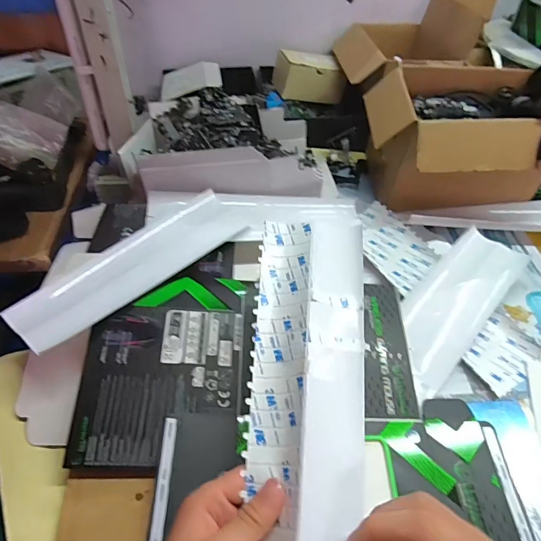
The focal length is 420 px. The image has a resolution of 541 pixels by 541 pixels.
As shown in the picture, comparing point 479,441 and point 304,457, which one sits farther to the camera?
point 479,441

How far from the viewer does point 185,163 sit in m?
0.55

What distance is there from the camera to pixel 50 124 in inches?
26.63

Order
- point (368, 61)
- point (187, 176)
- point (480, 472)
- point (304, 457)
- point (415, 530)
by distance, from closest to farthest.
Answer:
1. point (415, 530)
2. point (304, 457)
3. point (480, 472)
4. point (187, 176)
5. point (368, 61)

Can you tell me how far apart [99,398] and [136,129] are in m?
0.43

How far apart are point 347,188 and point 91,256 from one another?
406mm

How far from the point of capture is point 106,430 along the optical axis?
15.16 inches

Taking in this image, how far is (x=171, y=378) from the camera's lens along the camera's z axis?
1.350 ft

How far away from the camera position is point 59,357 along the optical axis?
0.42 m

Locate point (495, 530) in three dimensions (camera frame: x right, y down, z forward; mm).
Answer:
(189, 218, 349)

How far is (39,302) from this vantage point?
16.72 inches

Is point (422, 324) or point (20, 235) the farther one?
point (20, 235)

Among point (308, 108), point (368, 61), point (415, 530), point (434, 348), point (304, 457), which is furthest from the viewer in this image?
point (308, 108)

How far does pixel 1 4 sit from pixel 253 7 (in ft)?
1.48

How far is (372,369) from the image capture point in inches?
17.04

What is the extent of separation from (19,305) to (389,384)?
0.39 metres

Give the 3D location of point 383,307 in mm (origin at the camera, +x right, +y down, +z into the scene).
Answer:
(130, 42, 477)

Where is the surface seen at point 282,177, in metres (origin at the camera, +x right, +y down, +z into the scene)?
(0.016, -0.129, 0.578)

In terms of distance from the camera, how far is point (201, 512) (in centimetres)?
26.6

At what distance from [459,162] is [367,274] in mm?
183

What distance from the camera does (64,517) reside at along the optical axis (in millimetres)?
359

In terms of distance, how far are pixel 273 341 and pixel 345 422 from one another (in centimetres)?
8.2

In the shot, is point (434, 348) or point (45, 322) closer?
point (45, 322)
